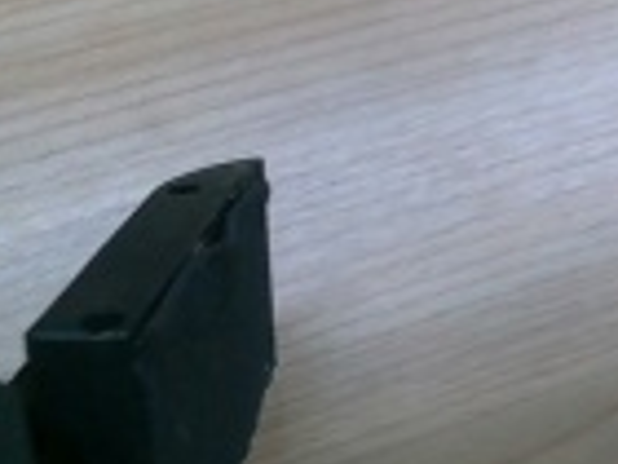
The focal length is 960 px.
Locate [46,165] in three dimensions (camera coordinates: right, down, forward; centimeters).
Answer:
(-3.3, -0.9, 12.7)

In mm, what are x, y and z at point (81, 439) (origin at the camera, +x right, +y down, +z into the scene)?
(-15, 14, 70)

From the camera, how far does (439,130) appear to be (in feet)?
0.417

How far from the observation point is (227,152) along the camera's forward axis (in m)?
0.127

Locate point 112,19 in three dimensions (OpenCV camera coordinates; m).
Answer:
(-0.026, -0.029, 0.135)

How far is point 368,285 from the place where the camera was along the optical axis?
12.1cm

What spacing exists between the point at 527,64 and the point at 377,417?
53 mm

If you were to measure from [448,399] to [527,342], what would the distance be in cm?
1.2

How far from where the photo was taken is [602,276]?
12.0 cm

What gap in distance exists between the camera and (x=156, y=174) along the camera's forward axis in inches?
4.98

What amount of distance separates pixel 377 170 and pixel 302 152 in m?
0.010

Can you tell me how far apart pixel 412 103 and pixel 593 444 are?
0.164 ft

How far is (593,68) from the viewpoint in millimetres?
129

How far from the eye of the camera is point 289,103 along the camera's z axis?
0.129m

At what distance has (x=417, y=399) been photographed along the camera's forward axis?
11.6 centimetres

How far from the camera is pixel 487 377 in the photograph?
116mm

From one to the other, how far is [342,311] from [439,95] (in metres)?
0.033
